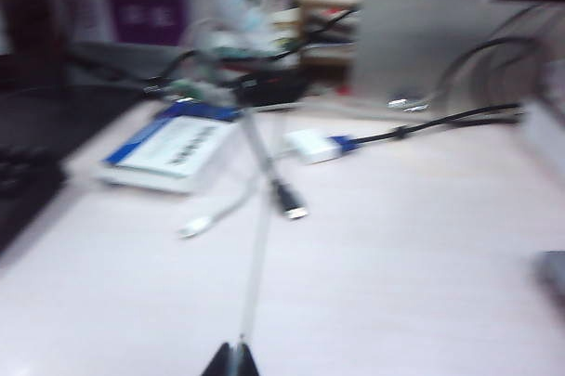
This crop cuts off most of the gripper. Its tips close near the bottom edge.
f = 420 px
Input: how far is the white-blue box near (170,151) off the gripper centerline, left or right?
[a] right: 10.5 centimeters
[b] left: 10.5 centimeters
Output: [b] left: 10.5 centimeters
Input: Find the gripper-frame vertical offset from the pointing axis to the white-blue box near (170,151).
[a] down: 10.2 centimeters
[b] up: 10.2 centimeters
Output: [a] down: 10.2 centimeters
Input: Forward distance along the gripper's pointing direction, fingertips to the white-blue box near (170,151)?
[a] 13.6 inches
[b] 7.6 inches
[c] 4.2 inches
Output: [a] 13.6 inches
